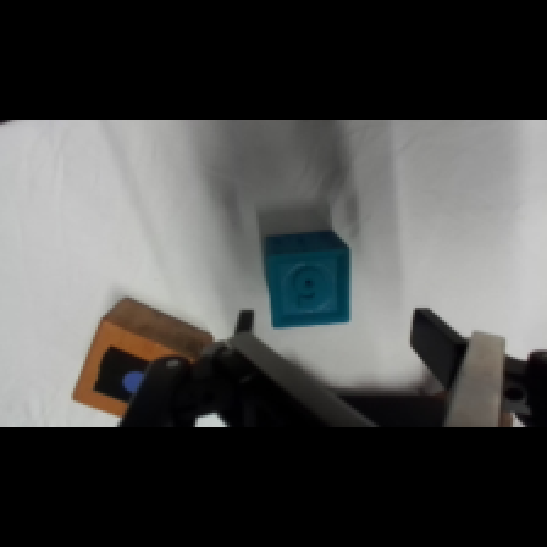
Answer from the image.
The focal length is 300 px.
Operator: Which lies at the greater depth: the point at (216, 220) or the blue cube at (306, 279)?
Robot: The point at (216, 220) sits farther back.
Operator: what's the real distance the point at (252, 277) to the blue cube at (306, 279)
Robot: I'd say 6.4 cm.
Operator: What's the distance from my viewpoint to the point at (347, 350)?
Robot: I'd estimate 27.8 cm.
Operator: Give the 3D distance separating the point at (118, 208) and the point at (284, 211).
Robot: They're about 13.1 cm apart.
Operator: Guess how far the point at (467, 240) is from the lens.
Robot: I'd estimate 24.4 cm.
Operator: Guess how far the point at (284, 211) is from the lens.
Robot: Somewhere near 23.5 cm.
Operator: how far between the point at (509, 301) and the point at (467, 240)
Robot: Straight line: 7.4 cm.
